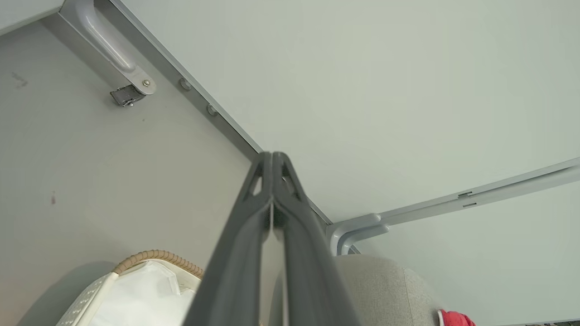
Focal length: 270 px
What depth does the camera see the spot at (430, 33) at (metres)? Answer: It's 0.495 metres away.
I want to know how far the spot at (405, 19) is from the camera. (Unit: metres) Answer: Looks like 0.481 metres.
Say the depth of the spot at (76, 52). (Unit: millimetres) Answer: Roughly 475 millimetres from the viewpoint.
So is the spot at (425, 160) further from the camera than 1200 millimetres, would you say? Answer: no
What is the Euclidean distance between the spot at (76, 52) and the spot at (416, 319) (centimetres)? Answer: Around 83.1 centimetres.
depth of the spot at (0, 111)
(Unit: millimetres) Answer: I'd say 352 millimetres.
